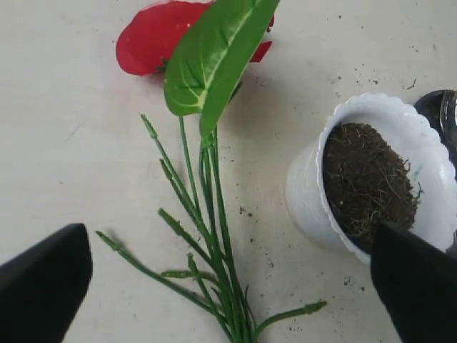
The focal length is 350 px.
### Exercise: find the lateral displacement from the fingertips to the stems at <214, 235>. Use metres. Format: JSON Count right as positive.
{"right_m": -0.01}

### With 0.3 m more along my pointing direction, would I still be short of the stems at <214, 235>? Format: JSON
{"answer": false}

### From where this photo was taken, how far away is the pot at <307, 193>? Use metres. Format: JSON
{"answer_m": 0.24}

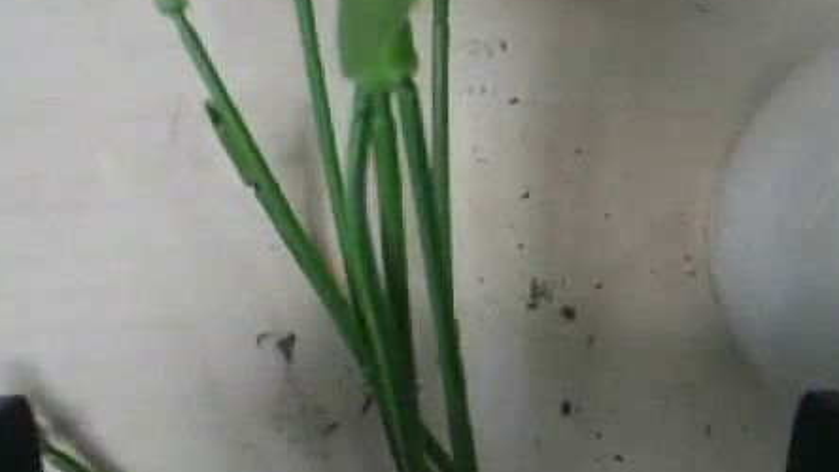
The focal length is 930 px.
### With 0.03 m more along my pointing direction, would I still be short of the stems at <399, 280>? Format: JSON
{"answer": true}

